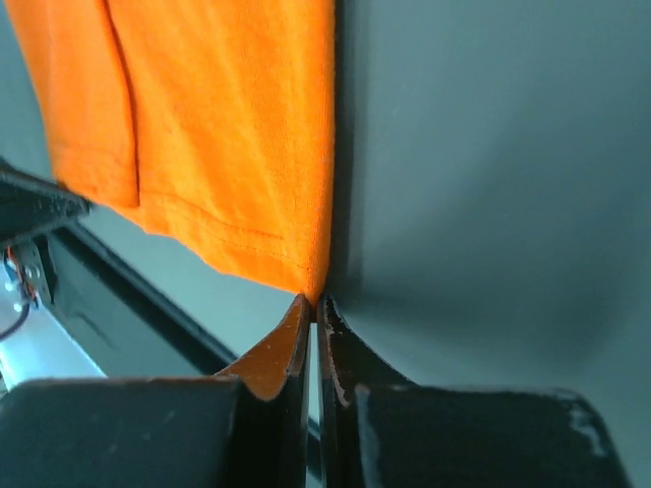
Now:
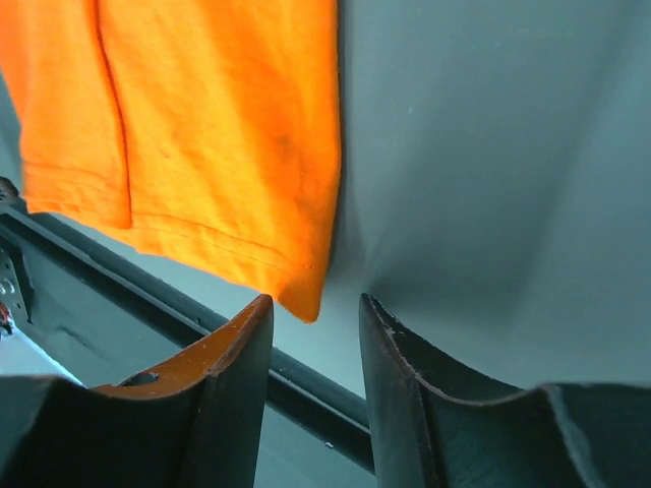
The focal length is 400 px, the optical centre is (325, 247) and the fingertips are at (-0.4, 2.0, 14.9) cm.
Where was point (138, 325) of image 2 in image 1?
[143, 327]
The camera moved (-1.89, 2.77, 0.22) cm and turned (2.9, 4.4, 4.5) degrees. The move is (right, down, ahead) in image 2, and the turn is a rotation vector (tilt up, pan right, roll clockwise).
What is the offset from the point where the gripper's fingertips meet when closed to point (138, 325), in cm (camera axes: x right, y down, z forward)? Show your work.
In image 1: (143, 327)
Lens distortion: small
With the camera's turn undone = (143, 327) rotated by (-2.9, -4.4, -4.5) degrees = (110, 368)
Disparity in y = 368 - 325 = 43 px
Pixels from centre = 368 - 247 = 121 px
Depth = (focal length * move down - pixels from centre * move ahead) / disparity = (400 * 2.77 - 121 * 0.22) / 43 = (1108 - 26.62) / 43 = 1081.38 / 43 = 25.1 cm
Right of the camera = (x - centre x) * depth / focal length = (138 - 325) * 25.1 / 400 = -11.7 cm
Down from the camera = (y - centre y) * depth / focal length = (325 - 247) * 25.1 / 400 = 4.9 cm
From the fingertips = (right, down, depth) - fingertips = (-11.7, 4.9, 25.1) - (-0.4, 2.0, 14.9) = (-11.3, 2.9, 10.2) cm
Would closing now pinch that exact spot? no
